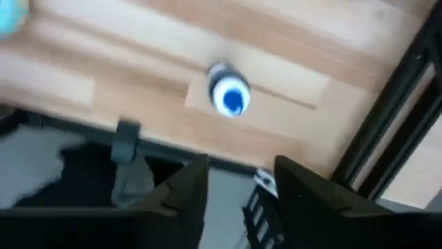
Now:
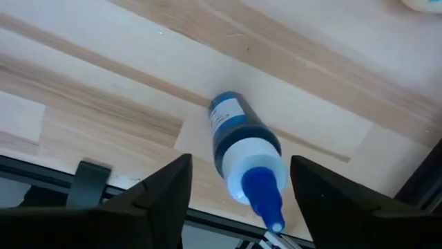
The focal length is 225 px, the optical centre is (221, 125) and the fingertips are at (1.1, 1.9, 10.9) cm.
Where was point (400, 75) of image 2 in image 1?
[347, 40]
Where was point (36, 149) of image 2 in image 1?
[89, 110]
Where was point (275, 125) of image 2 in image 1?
[256, 83]
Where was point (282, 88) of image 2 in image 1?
[259, 54]
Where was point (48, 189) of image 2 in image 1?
[99, 142]
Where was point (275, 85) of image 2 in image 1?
[253, 53]
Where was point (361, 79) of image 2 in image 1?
[317, 45]
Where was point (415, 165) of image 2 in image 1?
[369, 110]
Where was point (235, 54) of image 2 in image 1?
[223, 32]
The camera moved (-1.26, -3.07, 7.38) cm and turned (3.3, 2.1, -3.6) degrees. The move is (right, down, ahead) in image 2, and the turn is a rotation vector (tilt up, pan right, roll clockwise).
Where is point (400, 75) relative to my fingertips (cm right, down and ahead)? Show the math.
Same point in image 1: (347, 40)
Lens distortion: small
With the camera's turn undone = (347, 40) rotated by (-3.3, -2.1, 3.6) degrees = (339, 63)
Disparity in x = 339 - 400 = -61 px
Pixels from centre = 339 - 221 = 118 px
Depth = (focal length * move right - pixels from centre * move ahead) / disparity = (225 * (-1.26) - 118 * 7.38) / (-61) = (-283.5 - 870.84) / (-61) = -1154.34 / (-61) = 18.9 cm
Right of the camera ≈ 15.3 cm
Down from the camera ≈ -4.3 cm
Offset = (right, down, depth) - fingertips = (15.3, -4.3, 18.9) - (1.1, 1.9, 10.9) = (14.2, -6.2, 8.0) cm
Would closing now pinch that exact spot? no
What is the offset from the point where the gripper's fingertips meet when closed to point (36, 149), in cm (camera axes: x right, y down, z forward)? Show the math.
Same point in image 1: (89, 110)
Lens distortion: small
With the camera's turn undone = (89, 110) rotated by (-3.3, -2.1, 3.6) degrees = (79, 114)
Disparity in x = 79 - 36 = 43 px
Pixels from centre = 79 - 221 = -142 px
Depth = (focal length * move right - pixels from centre * move ahead) / disparity = (225 * (-1.26) - (-142) * 7.38) / 43 = (-283.5 - (-1047.96)) / 43 = 764.46 / 43 = 17.8 cm
Right of the camera ≈ -14.8 cm
Down from the camera ≈ 1.9 cm
Offset = (right, down, depth) - fingertips = (-14.8, 1.9, 17.8) - (1.1, 1.9, 10.9) = (-15.9, 0.0, 6.9) cm
Would closing now pinch that exact spot? no
